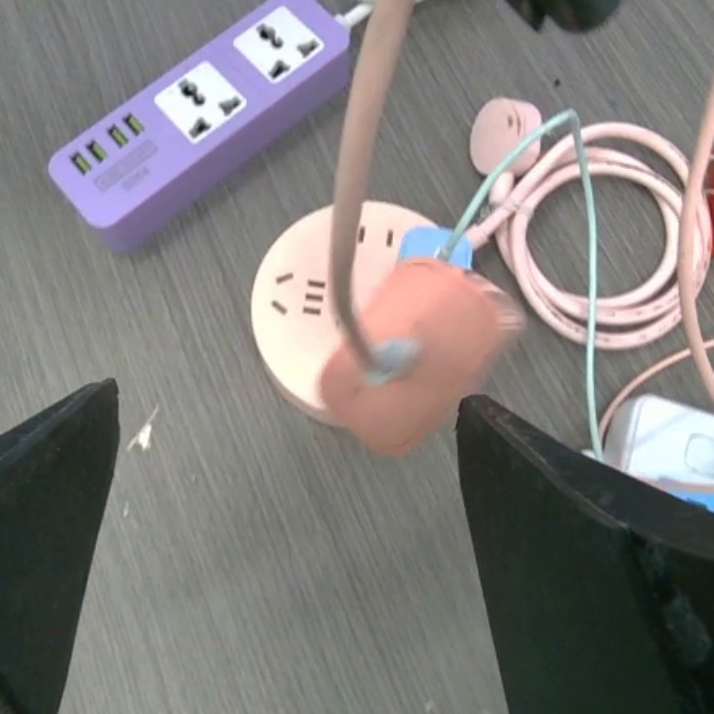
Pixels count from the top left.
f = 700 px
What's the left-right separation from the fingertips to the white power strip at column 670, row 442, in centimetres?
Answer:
Right by 15.4 centimetres
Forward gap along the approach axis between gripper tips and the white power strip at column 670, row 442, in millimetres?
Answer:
63 millimetres
